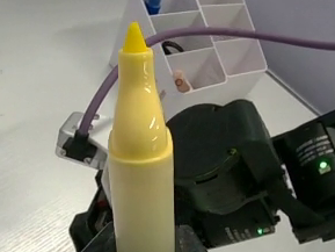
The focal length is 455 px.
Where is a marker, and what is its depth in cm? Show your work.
Position in the image: (143, 200)
Opposite edges: (114, 213), (172, 212)
Size in the image = sqrt((172 - 114)^2 + (213 - 212)^2) = 58 px
Actual size ≈ 1.4 cm
Distance = focal length * actual size / size in the image = 455 * 1.4 / 58 = 11.0 cm
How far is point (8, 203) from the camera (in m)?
0.472
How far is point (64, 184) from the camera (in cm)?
51.3
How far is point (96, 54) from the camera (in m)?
0.669
